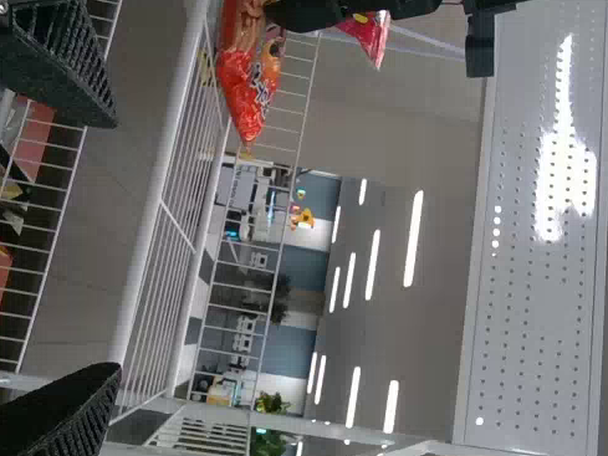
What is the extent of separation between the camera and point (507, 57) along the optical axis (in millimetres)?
702

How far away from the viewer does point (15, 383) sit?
53.7cm

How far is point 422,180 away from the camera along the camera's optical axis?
7.840 feet

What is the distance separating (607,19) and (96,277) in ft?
2.849

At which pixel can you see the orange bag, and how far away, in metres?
(246, 80), 0.510 metres

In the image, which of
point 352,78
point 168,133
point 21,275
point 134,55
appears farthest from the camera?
point 352,78

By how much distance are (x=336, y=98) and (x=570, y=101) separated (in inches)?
45.60

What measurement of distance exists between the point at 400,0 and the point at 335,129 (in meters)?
1.621

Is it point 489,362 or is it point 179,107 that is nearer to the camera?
point 179,107

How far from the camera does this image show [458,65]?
72.85 inches

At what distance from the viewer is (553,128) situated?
686 millimetres

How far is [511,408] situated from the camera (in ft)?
1.955

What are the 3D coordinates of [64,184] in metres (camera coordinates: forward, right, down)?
(0.612, -0.298, -0.054)

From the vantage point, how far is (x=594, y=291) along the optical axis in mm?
642

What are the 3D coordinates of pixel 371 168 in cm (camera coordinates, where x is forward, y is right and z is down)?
(236.7, 32.4, -28.6)

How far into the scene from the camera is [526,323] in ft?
2.039

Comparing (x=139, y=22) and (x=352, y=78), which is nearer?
(x=139, y=22)

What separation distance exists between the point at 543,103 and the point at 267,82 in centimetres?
40.6
